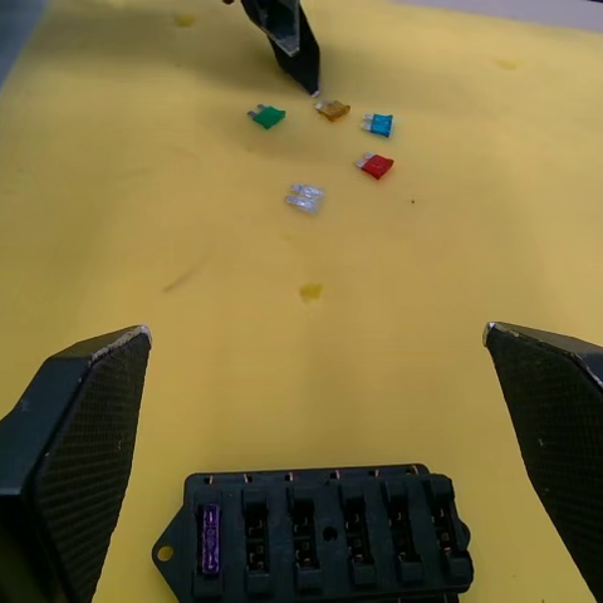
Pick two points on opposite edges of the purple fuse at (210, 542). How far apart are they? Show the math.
True span ≈ 2.1 cm
Endpoints: (210, 504), (210, 575)
Apparent span = 575 - 504 = 71 px
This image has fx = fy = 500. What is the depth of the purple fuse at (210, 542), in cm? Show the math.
Depth = focal length × true span / apparent span = 500 × 2.1 / 71 = 14.8 cm
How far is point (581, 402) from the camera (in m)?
0.07
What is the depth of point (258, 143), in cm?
30.1
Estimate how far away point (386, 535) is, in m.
0.16
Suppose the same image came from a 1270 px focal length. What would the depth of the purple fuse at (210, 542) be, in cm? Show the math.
Depth = focal length × true span / apparent span = 1270 × 2.1 / 71 = 37.6 cm
